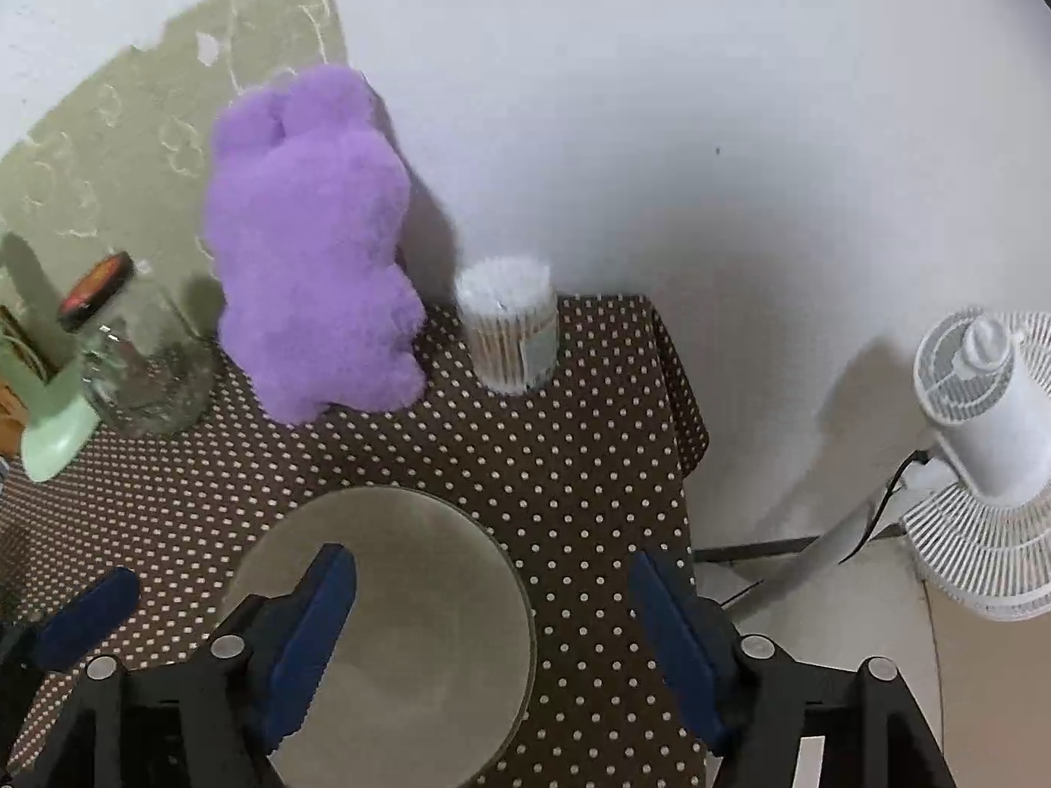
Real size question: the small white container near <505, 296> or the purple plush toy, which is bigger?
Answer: purple plush toy
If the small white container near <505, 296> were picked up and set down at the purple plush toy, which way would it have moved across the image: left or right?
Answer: left
